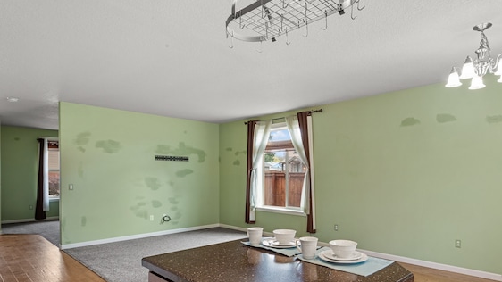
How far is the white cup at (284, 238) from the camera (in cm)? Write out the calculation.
Edge pixels: (273, 234), (295, 234)
Real size ≈ 13.4 cm
Apparent size = 295 - 273 = 22 px
Focal length ≈ 310 px
Depth = focal length * real size / apparent size = 310 * 13.4 / 22 = 188.8 cm
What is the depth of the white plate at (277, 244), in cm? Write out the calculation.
Edge pixels: (261, 242), (296, 244)
Real size ≈ 20.4 cm
Apparent size = sqrt((296 - 261)^2 + (244 - 242)^2) = 35 px
Depth = focal length * real size / apparent size = 310 * 20.4 / 35 = 180.7 cm
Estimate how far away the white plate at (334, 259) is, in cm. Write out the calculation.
Edge pixels: (317, 254), (367, 259)
Real size ≈ 25.1 cm
Apparent size = sqrt((367 - 317)^2 + (259 - 254)^2) = 50 px
Depth = focal length * real size / apparent size = 310 * 25.1 / 50 = 155.6 cm
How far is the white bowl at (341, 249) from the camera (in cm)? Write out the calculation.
Edge pixels: (328, 244), (356, 246)
Real size ≈ 14.1 cm
Apparent size = sqrt((356 - 328)^2 + (246 - 244)^2) = 28 px
Depth = focal length * real size / apparent size = 310 * 14.1 / 28 = 156.1 cm
